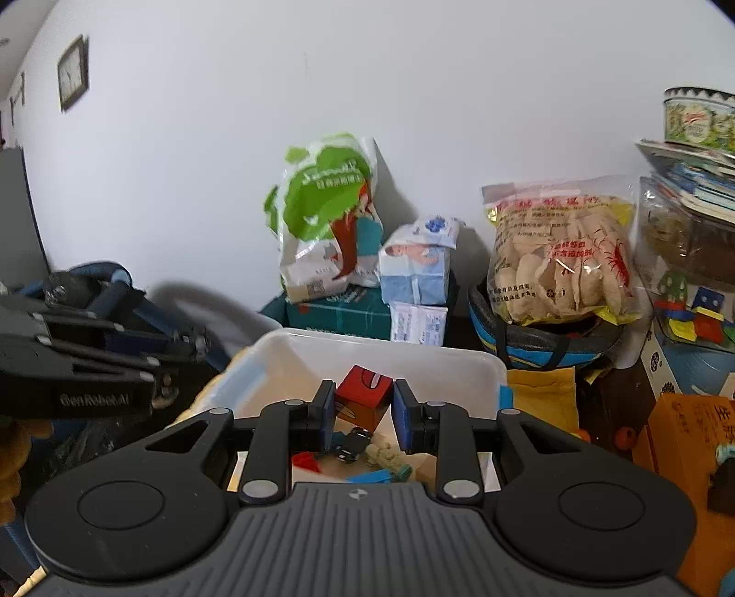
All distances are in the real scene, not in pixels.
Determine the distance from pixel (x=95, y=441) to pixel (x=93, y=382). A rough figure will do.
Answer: About 745 mm.
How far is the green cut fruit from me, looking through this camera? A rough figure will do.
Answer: Not in the image.
